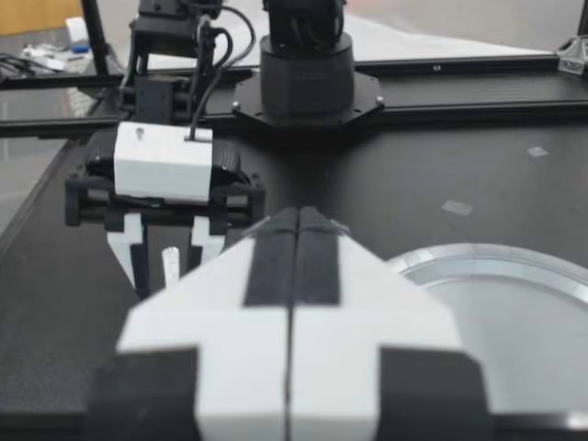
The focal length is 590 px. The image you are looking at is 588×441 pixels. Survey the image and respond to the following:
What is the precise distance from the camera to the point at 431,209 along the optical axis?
1.988ft

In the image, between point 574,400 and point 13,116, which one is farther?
point 13,116

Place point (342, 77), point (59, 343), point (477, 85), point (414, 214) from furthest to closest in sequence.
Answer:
1. point (477, 85)
2. point (342, 77)
3. point (414, 214)
4. point (59, 343)

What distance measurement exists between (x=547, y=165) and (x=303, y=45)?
1.070 ft

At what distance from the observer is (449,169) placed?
67.4cm

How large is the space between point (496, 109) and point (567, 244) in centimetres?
28.3

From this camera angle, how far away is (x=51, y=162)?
2.396 ft

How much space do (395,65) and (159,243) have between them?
1.736 feet

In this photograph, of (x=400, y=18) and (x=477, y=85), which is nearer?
(x=477, y=85)

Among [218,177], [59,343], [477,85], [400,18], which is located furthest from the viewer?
[400,18]

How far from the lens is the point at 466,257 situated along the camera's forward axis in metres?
0.525

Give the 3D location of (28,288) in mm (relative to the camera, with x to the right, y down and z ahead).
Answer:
(-237, 54, 525)

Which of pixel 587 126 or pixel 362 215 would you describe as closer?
pixel 362 215

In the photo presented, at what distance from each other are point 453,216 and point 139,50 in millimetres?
343

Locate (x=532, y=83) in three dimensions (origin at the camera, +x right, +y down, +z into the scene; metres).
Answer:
(0.362, -0.220, 0.878)

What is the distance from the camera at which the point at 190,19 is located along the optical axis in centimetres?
42.3

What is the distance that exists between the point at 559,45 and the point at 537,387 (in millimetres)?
746

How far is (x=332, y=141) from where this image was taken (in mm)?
745

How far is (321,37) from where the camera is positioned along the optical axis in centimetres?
72.8

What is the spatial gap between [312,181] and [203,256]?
263 millimetres

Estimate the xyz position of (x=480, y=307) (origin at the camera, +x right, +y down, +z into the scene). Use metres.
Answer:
(0.157, 0.065, 0.485)

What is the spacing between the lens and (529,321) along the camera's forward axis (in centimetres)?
46.9

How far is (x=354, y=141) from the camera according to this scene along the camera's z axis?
0.743 metres
